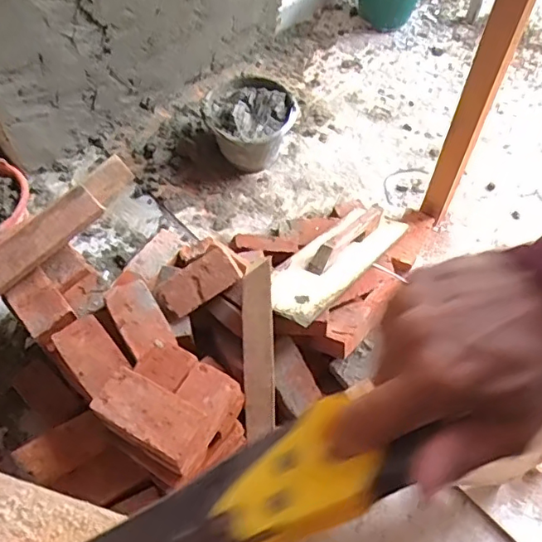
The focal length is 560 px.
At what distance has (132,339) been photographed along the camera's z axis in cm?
95.9

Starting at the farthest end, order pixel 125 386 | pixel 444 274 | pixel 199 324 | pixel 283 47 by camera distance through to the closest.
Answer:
pixel 283 47 > pixel 199 324 > pixel 125 386 > pixel 444 274

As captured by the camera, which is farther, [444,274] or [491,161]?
[491,161]

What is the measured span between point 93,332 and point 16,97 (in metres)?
0.677

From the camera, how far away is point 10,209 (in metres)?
1.291

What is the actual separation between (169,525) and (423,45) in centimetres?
175.8

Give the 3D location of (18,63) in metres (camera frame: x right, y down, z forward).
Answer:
(-0.568, -0.467, 1.249)

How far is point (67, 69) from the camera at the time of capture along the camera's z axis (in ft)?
4.400

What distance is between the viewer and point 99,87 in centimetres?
142.8

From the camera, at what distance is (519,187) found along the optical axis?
1.486m

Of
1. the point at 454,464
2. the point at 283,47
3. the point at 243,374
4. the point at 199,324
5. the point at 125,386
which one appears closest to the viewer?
the point at 454,464

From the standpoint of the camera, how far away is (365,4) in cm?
171.4

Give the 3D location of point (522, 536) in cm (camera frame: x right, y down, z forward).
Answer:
(48.6, 51.4, 107.4)

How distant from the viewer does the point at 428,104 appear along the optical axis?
1.632 metres

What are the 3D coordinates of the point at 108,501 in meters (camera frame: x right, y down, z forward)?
(-0.279, 0.395, 0.950)

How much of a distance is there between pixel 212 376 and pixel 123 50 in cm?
93.5

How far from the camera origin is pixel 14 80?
4.172ft

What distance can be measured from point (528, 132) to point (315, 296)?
96.8 centimetres

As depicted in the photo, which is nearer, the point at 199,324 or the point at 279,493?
the point at 279,493

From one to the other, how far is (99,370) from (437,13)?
155.7 cm

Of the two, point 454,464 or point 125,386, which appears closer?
point 454,464

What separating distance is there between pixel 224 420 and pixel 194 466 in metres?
0.081

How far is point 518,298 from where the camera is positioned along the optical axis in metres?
0.246
